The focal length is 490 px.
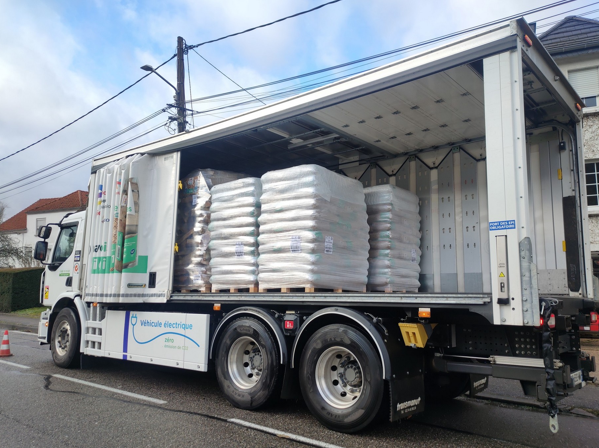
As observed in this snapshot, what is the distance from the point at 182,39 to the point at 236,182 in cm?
1117

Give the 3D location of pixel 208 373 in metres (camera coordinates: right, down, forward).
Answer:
(-1.50, 2.48, 8.20)

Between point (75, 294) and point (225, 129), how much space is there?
4135mm

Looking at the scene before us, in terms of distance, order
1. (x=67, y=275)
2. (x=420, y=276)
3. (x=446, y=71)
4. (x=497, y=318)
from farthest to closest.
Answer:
(x=67, y=275) > (x=420, y=276) > (x=446, y=71) > (x=497, y=318)

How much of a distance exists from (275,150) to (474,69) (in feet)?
12.0

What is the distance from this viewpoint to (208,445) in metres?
4.47

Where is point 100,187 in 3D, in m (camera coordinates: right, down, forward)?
(-3.15, -0.58, 7.85)

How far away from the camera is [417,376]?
478 cm

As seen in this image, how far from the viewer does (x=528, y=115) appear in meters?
5.89

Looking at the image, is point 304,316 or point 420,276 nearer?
point 304,316

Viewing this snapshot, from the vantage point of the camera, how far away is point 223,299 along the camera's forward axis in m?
6.11

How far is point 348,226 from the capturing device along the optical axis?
5952 mm

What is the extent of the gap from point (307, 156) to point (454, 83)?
3.17 m

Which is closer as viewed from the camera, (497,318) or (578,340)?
(497,318)

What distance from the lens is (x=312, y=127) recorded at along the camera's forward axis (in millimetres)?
6608

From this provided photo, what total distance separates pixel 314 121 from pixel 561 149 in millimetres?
3028

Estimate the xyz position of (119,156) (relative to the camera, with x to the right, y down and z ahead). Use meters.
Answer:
(-2.88, -1.08, 7.90)

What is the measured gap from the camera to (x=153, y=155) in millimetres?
7528

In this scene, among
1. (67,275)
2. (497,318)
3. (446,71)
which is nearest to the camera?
(497,318)

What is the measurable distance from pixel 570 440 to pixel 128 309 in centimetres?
601

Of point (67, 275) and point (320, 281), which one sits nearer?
point (320, 281)

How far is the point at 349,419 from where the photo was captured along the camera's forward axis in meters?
4.67

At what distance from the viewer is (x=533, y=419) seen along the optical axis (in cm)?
555
